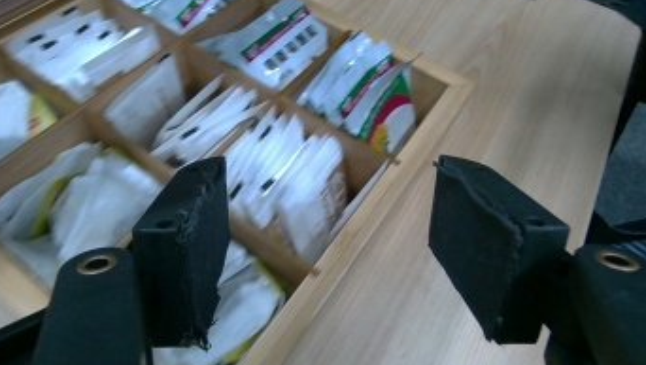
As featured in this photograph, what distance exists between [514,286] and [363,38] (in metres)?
0.193

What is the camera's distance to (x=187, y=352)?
14.5 centimetres

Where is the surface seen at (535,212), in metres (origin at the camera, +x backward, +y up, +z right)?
(-0.080, -0.006, 0.041)

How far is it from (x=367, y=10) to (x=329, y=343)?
0.304 m

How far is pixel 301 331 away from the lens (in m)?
0.149

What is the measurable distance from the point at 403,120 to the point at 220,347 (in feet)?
0.511

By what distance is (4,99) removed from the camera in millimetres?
202

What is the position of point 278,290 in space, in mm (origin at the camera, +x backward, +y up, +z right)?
(-170, -45, -19)

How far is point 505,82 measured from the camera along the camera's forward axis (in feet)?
1.168

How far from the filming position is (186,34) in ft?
0.759

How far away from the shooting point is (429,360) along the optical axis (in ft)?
0.724

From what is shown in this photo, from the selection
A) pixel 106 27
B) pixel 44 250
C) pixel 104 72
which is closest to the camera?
pixel 44 250

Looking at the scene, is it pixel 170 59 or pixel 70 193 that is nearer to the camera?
pixel 70 193

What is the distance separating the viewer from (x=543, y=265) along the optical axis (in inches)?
3.03

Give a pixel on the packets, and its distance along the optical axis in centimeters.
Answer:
[282, 174], 19.2 centimeters

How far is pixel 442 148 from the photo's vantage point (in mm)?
309

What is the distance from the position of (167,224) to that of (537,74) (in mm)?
374

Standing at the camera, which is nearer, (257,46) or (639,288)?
(639,288)
